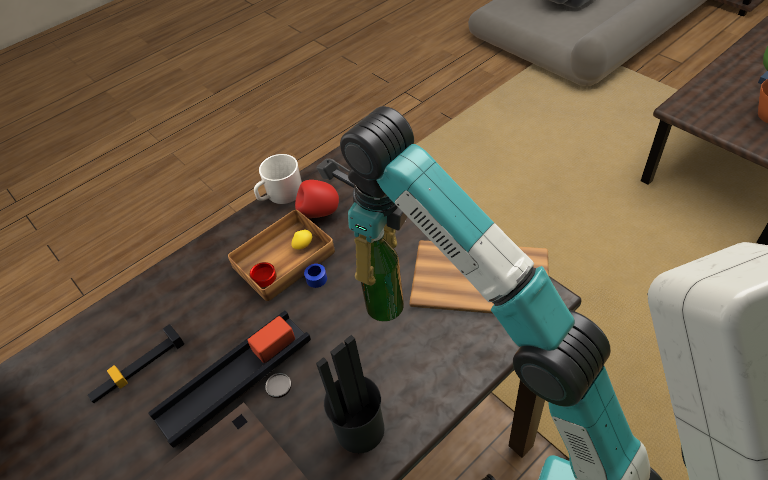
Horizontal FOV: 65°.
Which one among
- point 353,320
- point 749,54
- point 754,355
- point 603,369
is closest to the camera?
point 754,355

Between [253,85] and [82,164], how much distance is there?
1046 millimetres

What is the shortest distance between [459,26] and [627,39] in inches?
42.41

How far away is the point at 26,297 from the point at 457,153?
2101 millimetres

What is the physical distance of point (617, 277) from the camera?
247.5 cm

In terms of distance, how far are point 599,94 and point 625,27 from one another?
35.6 cm

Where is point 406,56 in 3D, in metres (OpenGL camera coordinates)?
(0.136, 1.108, -3.671)

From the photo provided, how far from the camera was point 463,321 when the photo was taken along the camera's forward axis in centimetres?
139.4

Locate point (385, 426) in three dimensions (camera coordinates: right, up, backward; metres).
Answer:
(0.003, -0.382, -1.246)

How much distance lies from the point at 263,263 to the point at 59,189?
2156 millimetres

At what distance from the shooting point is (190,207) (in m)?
2.981

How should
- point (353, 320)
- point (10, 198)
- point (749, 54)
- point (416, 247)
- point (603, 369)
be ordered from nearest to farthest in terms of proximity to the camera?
point (603, 369) < point (353, 320) < point (416, 247) < point (749, 54) < point (10, 198)

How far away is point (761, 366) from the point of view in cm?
42.9

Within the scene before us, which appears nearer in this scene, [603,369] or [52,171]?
[603,369]

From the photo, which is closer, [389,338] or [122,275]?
[389,338]

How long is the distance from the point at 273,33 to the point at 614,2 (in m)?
2.109

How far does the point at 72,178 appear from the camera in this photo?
3.199m

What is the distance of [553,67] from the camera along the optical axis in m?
3.328

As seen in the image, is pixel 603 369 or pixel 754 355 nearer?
pixel 754 355

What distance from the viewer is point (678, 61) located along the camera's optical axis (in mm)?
3408

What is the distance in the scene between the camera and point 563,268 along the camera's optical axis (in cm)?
252.8

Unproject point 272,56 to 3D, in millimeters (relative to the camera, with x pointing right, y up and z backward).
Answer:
(-697, 1147, -3798)

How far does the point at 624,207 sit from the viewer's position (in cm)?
271.7
